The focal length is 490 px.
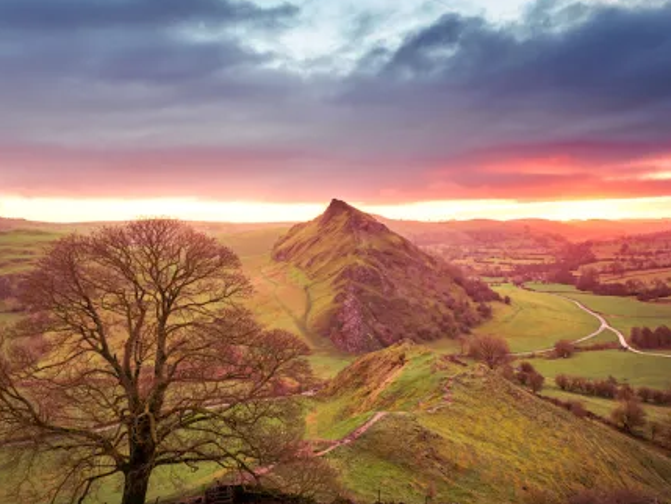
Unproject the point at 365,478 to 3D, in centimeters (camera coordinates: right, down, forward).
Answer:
(211, 1673, 3624)

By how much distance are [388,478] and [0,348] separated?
2755cm

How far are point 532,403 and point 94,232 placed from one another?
49.0 metres

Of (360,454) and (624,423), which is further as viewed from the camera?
(624,423)

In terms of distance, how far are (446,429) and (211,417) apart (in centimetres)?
2448

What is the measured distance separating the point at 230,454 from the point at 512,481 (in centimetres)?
2358

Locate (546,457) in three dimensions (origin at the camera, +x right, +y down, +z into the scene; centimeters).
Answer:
(1909, 1885, 4622)

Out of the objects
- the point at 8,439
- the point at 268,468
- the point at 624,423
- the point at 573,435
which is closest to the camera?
the point at 8,439

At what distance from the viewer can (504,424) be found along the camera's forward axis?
50.1m

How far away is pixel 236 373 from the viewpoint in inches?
1210

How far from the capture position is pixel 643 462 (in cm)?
5800

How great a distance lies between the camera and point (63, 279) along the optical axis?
1076 inches

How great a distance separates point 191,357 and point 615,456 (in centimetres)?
4754

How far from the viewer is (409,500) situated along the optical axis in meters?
34.2

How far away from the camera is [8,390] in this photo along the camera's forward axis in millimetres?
25478

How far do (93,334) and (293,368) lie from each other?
12273 mm

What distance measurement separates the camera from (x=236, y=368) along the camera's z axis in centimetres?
3086

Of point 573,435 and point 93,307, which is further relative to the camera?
point 573,435

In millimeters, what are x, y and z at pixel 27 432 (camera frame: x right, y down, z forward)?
(-17165, 10093, 25884)

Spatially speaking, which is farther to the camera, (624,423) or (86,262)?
(624,423)

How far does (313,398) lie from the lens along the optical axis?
2694 inches

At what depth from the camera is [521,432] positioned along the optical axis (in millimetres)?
49488

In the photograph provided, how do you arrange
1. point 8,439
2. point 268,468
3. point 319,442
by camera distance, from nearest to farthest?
1. point 8,439
2. point 268,468
3. point 319,442
